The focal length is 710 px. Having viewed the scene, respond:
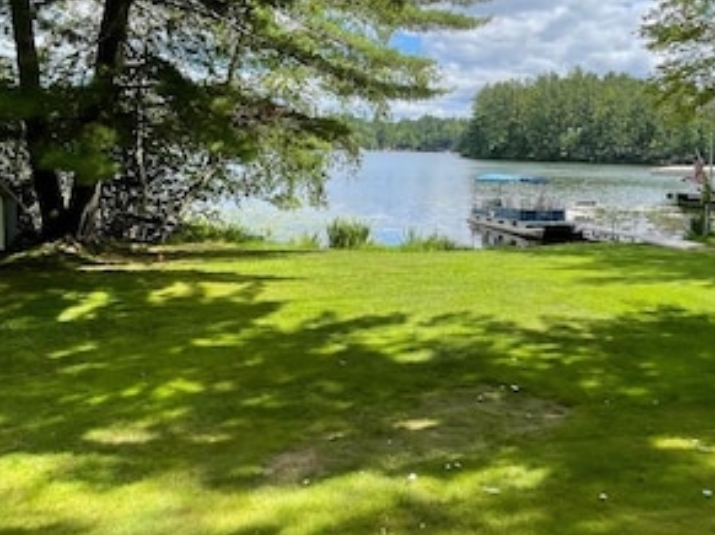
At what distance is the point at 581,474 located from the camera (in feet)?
11.7

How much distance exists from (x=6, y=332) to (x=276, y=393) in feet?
10.8

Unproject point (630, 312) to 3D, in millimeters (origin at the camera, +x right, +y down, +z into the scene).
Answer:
(3048, 486, 7704)

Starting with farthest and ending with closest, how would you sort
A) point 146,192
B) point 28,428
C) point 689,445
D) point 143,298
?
point 146,192 → point 143,298 → point 28,428 → point 689,445

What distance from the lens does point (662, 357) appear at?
591 centimetres

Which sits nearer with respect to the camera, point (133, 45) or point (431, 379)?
point (431, 379)

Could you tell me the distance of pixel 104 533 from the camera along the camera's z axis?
3.23 meters

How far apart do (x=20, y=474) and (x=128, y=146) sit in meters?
6.07

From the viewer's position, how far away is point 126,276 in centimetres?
977

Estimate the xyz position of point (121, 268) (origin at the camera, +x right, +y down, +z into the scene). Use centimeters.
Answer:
(-323, -4, 1032)

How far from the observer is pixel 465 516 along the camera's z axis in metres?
3.17

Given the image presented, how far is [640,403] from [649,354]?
1.40 metres

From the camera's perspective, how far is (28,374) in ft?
19.1

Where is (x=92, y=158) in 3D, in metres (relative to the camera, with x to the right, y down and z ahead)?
(-2.80, -1.21, 7.84)

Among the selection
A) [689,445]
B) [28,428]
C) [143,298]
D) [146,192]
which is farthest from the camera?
[146,192]

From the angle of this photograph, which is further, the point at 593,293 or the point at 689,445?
the point at 593,293

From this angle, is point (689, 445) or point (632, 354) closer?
point (689, 445)

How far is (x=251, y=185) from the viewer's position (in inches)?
579

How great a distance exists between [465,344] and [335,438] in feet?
7.75

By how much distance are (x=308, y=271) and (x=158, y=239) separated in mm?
5360

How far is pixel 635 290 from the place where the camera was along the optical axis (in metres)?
9.06

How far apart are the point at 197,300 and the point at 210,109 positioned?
232 centimetres

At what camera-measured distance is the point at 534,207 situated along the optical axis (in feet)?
82.7
